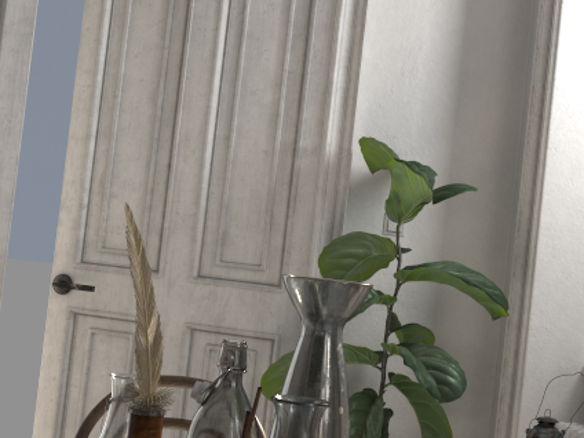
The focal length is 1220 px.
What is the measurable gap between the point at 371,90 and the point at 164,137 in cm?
82

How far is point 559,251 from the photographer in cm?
411

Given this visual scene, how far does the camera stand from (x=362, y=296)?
59.4 inches

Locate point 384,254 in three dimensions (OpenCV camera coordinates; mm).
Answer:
(314, 118, 4119)

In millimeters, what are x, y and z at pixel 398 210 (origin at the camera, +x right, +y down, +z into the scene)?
(355, -30, 4054)

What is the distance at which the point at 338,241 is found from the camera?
4.22 m

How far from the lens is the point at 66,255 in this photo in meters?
4.73

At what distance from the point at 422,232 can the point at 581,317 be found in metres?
0.67

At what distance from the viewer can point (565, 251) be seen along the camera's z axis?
13.5 ft

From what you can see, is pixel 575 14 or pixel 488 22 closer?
pixel 575 14

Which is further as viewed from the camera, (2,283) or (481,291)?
(2,283)

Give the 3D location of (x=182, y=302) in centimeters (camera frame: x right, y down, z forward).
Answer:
(-41, 31, 456)

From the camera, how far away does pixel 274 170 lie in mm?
4492

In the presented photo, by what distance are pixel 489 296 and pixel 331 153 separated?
34.4 inches

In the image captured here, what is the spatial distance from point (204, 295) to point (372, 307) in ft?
2.06

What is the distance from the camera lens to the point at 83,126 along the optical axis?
4.74 metres

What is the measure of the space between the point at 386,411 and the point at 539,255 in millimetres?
739

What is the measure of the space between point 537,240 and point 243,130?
1176 mm

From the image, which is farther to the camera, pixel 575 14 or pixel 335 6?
pixel 335 6

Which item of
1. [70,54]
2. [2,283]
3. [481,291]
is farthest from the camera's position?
[70,54]

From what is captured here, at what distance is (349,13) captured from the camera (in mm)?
4432

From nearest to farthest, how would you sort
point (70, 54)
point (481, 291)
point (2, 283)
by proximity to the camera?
point (481, 291), point (2, 283), point (70, 54)

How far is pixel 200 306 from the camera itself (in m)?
4.54
